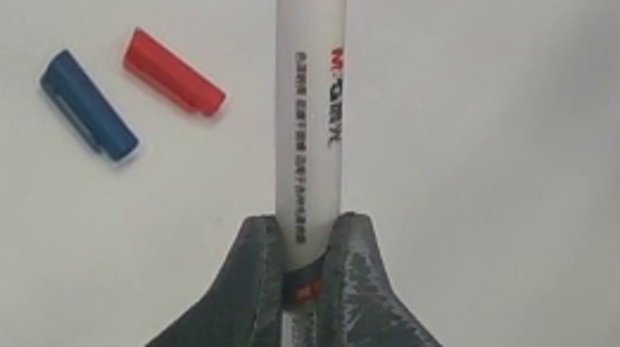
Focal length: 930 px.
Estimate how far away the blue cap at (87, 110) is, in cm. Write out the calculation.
True size: about 4.1 cm
Edges: (50, 63), (125, 158)
Size in pixels = sqrt((125 - 50)^2 + (158 - 63)^2) = 121 px
Distance from the camera = focal length * true size / size in pixels = 930 * 4.1 / 121 = 31.5 cm
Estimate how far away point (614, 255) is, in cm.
42.3
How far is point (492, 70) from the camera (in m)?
0.439
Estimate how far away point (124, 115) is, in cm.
32.9
